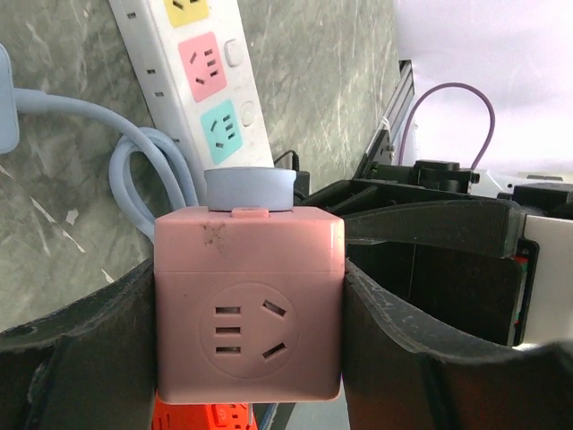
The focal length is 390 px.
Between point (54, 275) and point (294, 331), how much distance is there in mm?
148

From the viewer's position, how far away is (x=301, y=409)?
491 millimetres

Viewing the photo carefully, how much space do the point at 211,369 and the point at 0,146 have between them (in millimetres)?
114

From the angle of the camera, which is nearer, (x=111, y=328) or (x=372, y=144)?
(x=111, y=328)

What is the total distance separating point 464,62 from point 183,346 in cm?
74.5

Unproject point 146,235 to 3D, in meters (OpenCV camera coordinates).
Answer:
(-0.086, 0.012, 0.234)

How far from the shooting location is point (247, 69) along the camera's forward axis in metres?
0.27

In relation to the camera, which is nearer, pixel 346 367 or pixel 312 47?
pixel 346 367

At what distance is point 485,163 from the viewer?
0.82 metres

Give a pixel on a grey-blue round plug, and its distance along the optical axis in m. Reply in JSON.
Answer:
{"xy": [248, 188], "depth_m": 0.128}

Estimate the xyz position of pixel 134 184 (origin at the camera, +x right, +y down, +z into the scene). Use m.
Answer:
(-0.094, -0.018, 0.234)

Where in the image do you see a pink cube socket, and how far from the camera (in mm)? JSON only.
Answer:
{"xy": [248, 305], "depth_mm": 114}

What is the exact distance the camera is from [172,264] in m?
0.11

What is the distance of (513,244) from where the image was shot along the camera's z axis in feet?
0.54

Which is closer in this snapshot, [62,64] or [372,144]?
[62,64]

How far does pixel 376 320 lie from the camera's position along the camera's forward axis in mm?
89

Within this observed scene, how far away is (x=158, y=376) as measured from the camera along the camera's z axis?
0.379 ft

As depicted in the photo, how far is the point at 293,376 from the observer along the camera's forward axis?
116mm

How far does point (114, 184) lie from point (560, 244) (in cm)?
22.1
